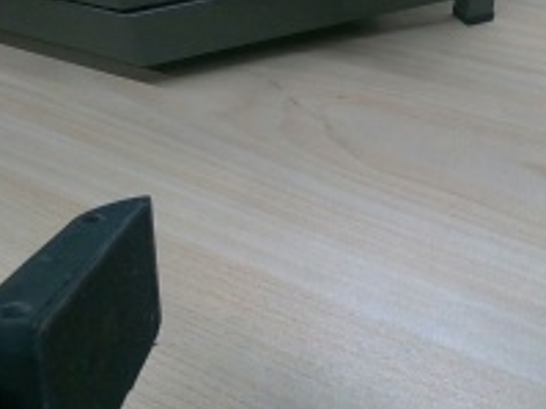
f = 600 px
point (278, 355) observed depth: 0.136 m
point (50, 130) z distance from camera: 0.209 m
point (201, 199) distance from lens: 0.176 m
camera-to-point (190, 171) distance: 0.185 m
depth to point (530, 199): 0.161 m
